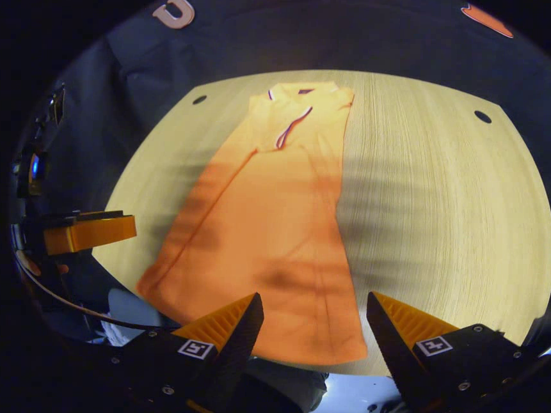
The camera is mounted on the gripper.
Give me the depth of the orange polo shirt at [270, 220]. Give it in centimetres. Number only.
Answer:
27.3
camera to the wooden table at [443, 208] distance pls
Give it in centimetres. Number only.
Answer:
21.3
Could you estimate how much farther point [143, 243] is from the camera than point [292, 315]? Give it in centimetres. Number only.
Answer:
11.9
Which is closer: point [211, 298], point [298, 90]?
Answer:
point [211, 298]
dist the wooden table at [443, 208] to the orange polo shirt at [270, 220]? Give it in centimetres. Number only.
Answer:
24.1
